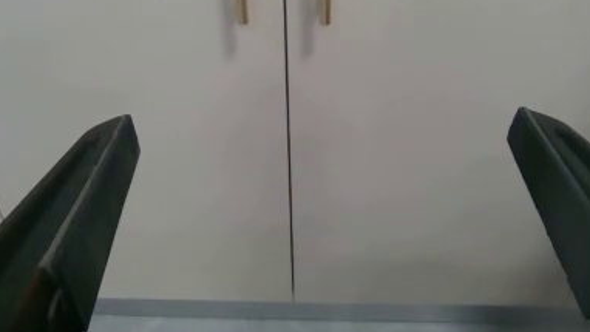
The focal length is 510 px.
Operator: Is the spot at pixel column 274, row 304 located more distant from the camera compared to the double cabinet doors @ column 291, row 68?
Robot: yes
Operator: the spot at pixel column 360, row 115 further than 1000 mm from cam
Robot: no
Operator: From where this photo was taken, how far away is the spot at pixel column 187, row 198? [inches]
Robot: about 26.1 in
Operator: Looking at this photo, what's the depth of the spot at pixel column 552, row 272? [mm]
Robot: about 722 mm
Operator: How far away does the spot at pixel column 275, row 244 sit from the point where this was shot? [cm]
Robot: about 71.0 cm
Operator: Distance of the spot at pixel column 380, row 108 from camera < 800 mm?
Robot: yes
